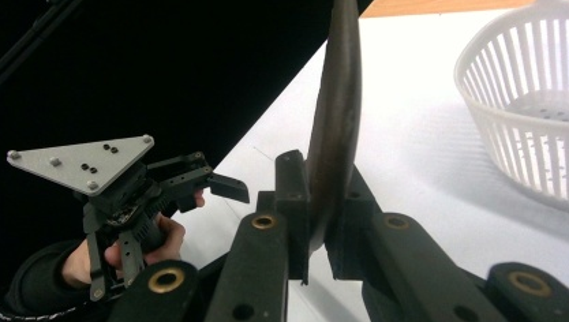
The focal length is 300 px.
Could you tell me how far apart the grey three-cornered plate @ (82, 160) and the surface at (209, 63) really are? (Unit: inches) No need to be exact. 37
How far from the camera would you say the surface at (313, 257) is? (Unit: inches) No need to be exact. 12
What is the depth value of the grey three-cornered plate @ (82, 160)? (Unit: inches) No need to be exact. 9
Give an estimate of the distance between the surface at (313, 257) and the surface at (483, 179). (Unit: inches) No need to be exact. 7
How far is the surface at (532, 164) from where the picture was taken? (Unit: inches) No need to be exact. 8
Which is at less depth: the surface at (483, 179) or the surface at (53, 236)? surface at (483, 179)
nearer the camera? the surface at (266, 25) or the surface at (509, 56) surface at (509, 56)
